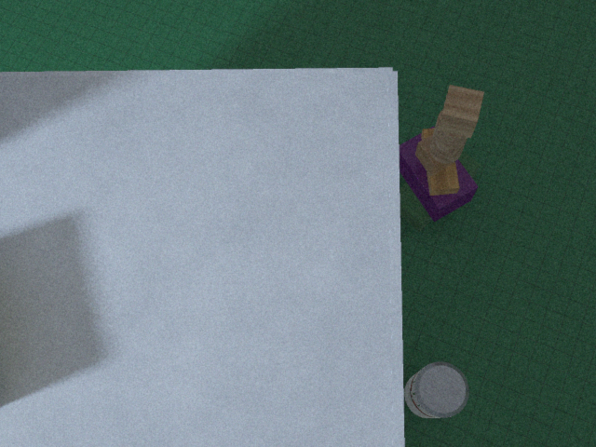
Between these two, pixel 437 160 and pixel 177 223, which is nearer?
pixel 177 223

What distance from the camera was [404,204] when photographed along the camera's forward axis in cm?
74.0

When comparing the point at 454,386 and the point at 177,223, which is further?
the point at 454,386

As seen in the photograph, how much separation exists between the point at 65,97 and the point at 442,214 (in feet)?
1.475

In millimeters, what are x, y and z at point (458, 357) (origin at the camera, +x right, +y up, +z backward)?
(195, -162, -709)

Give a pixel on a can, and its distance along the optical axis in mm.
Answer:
(437, 391), 572 mm

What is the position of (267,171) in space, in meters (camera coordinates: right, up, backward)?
(-0.021, 0.037, -0.419)

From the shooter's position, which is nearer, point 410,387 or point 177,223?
point 177,223

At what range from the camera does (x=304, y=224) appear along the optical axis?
404mm

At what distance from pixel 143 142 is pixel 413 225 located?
0.425 m

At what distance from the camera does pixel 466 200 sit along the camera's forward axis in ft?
2.356

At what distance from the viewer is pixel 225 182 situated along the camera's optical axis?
1.377 ft

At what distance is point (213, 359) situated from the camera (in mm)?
381

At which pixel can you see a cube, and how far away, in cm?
[461, 111], 55.7 cm

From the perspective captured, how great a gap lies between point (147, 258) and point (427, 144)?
1.212 feet

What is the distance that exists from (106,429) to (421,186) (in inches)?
18.06

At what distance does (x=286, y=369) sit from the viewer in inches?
14.75

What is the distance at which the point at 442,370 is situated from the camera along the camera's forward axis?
1.895ft

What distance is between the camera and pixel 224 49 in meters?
0.878
